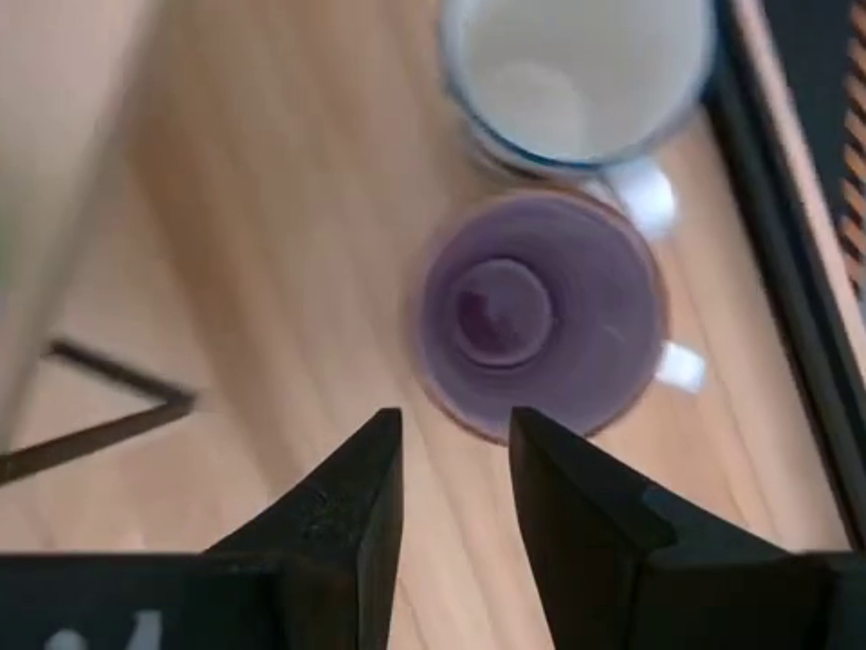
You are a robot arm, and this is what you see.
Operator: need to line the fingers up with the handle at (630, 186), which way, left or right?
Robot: For the handle at (630, 186), it's right.
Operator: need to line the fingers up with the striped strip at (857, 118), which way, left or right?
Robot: For the striped strip at (857, 118), it's right.
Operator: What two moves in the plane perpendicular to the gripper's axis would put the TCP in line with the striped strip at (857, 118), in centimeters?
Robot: Go 21.7 centimeters to the right and 5.2 centimeters up.
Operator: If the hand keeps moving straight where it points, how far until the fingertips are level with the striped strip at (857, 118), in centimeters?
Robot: Close to 21.5 centimeters.
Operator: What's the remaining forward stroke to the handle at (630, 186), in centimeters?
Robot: Still 10.8 centimeters.
